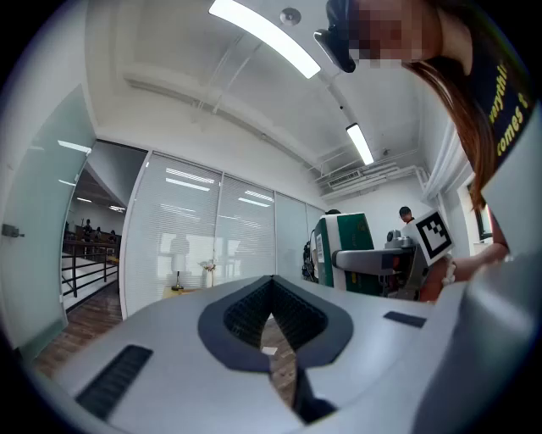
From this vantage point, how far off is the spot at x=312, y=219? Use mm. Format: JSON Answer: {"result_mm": 3256}
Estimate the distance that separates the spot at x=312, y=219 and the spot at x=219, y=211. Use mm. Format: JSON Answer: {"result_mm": 2387}
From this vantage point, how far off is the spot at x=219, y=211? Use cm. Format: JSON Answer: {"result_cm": 169.9}
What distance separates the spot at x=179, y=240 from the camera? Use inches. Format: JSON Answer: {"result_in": 51.1}
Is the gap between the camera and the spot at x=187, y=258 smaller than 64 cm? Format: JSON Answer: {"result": false}
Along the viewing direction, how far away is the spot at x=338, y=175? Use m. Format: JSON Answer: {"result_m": 3.164}
